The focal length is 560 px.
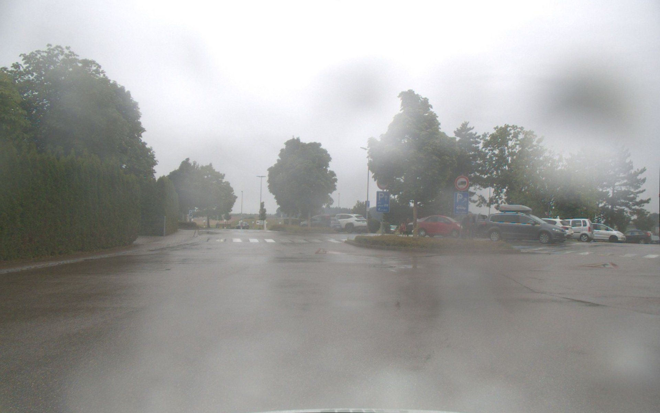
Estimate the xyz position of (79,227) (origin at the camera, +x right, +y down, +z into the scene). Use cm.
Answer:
(-828, 75, 1794)

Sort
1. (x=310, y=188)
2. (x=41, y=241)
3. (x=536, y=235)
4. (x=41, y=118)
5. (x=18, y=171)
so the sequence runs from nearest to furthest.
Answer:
(x=18, y=171), (x=41, y=241), (x=41, y=118), (x=536, y=235), (x=310, y=188)

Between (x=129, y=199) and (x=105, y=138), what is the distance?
6.60m

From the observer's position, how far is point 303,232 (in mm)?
41791

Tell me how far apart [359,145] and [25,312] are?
570 inches

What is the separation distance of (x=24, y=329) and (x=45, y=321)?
43.2 inches

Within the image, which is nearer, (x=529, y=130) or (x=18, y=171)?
(x=18, y=171)

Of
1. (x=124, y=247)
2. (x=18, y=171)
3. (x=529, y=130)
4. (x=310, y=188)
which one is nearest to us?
(x=18, y=171)

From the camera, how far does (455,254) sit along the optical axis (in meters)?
22.1

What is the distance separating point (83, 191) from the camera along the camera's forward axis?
18.2 metres

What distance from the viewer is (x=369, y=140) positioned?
2481 centimetres

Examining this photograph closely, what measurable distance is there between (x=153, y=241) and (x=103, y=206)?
5.72 meters

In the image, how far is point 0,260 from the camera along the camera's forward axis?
14.5 metres

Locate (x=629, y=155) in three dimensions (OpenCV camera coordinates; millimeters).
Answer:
(38496, -6006, 72672)

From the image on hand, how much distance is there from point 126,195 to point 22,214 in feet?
20.7

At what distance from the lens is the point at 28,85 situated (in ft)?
83.9

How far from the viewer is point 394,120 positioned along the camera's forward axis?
25.0 m

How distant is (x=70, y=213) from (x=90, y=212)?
122 centimetres

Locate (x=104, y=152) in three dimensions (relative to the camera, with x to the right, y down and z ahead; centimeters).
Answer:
(-1169, -245, 2806)

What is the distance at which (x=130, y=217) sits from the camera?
70.9ft

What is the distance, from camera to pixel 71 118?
25792mm
